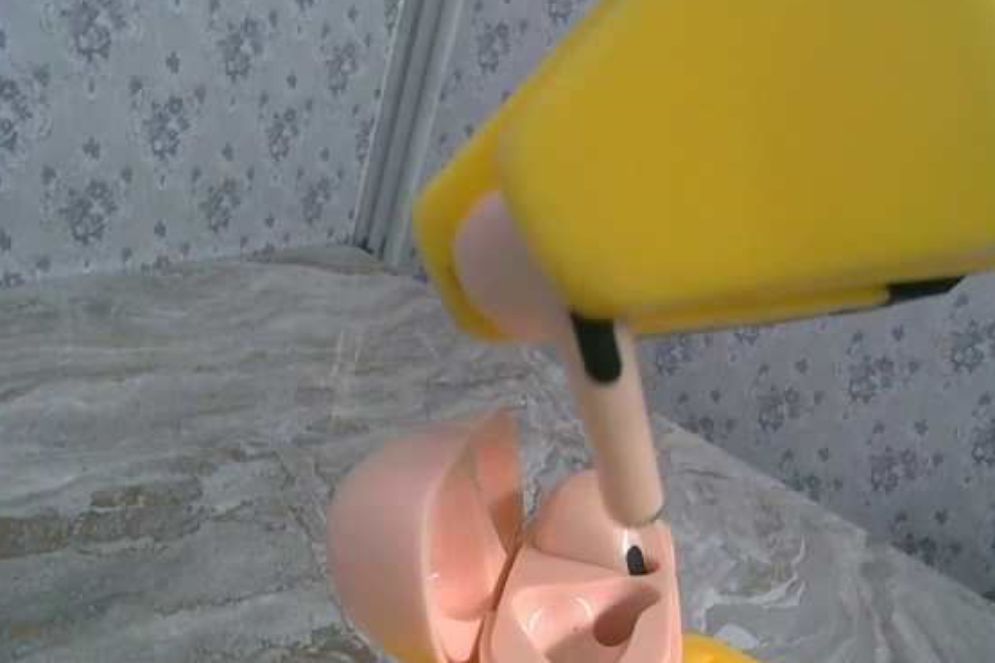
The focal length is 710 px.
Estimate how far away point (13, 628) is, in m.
0.270
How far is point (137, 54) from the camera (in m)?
0.485
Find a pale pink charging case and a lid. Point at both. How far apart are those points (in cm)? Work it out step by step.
Pale pink charging case: pixel (441, 576), depth: about 6.8 cm
Lid: pixel (425, 518), depth: about 6.2 cm
Difference in the image plane: about 0.6 cm
Depth difference = 6.8 - 6.2 = 0.6 cm
Distance = sqrt(difference in the image plane^2 + depth difference^2) = sqrt(0.6^2 + 0.6^2) = 0.8 cm
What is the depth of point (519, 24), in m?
0.662
